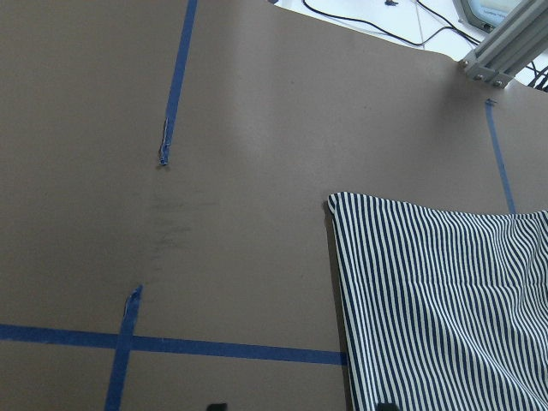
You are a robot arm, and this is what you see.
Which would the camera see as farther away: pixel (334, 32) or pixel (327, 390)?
pixel (334, 32)

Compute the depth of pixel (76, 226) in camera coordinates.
12.1 inches

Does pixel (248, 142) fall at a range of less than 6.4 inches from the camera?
no

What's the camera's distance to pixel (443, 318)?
14.5 inches

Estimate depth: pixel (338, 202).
15.3 inches

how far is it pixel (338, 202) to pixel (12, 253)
10.8 inches

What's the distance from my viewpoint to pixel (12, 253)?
11.2 inches

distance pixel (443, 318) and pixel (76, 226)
12.8 inches

